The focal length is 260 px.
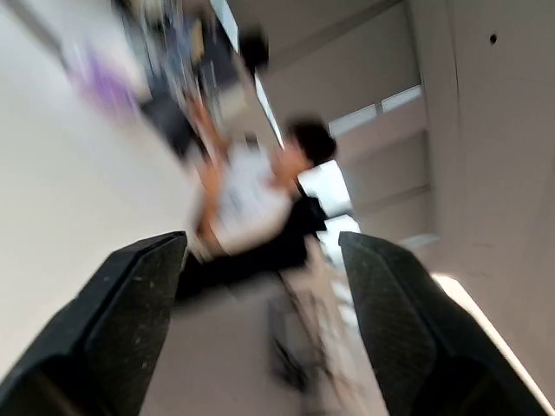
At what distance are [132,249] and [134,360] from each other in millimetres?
30

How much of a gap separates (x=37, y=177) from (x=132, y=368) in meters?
0.381

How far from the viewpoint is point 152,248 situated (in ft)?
0.258

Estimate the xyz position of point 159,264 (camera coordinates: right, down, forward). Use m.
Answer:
(-0.036, 0.013, 0.083)

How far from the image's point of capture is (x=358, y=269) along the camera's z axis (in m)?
0.086

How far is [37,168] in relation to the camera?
1.093 feet

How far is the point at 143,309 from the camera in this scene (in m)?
0.073

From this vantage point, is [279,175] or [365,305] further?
[279,175]

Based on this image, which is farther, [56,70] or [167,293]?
[56,70]

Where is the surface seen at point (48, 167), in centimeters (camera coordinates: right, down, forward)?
(-29.7, -7.3, 34.7)

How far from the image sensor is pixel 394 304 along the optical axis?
6.5cm

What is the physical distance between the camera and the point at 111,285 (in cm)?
6.3

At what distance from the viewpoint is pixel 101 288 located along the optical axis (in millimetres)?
63

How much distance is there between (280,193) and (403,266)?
933 millimetres

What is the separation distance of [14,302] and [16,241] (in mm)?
66

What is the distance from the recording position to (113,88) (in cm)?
53.2

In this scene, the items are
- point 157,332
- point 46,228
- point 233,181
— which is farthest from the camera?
point 233,181

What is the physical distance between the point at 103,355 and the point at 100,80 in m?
0.609

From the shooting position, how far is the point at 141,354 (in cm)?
7.2

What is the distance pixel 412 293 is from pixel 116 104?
636 millimetres

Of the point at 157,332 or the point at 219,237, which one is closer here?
the point at 157,332

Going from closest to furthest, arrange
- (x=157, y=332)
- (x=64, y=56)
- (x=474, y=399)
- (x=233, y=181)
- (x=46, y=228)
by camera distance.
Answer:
(x=474, y=399)
(x=157, y=332)
(x=46, y=228)
(x=64, y=56)
(x=233, y=181)

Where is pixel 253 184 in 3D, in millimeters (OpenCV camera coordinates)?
(-71, -143, 966)
